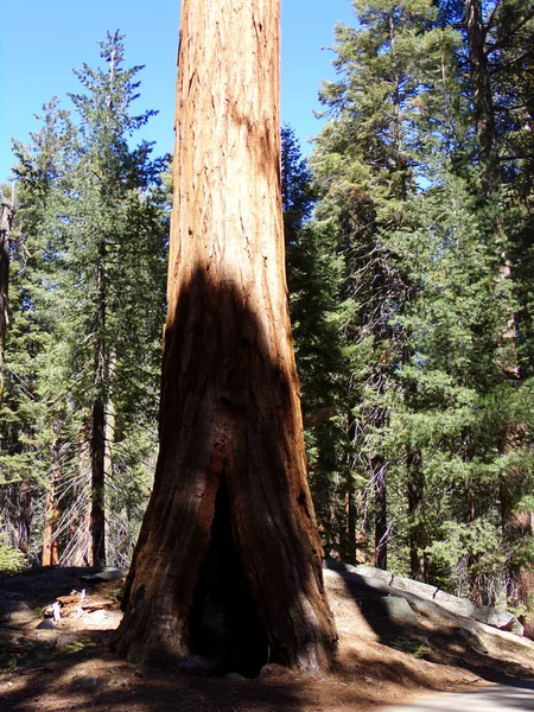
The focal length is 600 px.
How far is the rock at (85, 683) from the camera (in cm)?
329.9
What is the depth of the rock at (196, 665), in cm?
357.4
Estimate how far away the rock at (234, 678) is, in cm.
354.7
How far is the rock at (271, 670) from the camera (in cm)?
361.7
